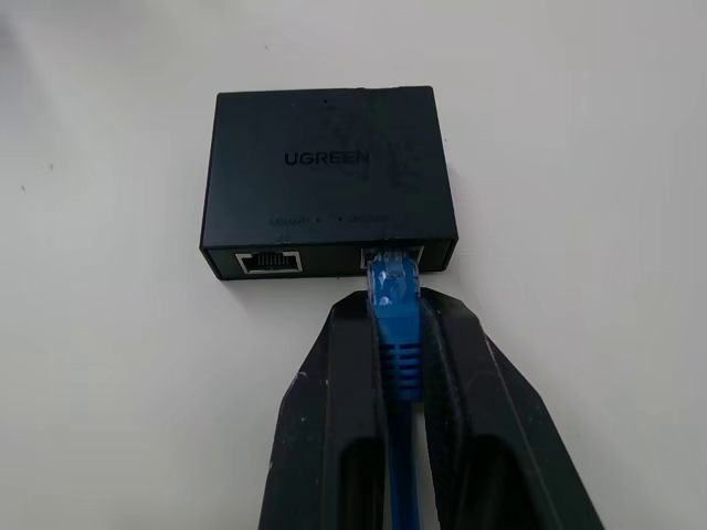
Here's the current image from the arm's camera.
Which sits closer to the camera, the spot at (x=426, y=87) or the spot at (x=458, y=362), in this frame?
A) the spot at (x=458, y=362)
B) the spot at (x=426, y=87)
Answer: A
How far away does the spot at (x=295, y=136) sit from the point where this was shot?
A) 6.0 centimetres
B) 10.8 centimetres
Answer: B
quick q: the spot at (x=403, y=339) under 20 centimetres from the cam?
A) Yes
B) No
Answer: A
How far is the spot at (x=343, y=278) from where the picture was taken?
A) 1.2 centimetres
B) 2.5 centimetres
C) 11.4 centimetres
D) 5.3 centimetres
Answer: C
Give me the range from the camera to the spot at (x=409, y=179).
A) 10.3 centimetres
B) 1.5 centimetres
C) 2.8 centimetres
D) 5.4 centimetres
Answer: A
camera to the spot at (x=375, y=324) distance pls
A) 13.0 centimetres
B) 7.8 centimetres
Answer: B
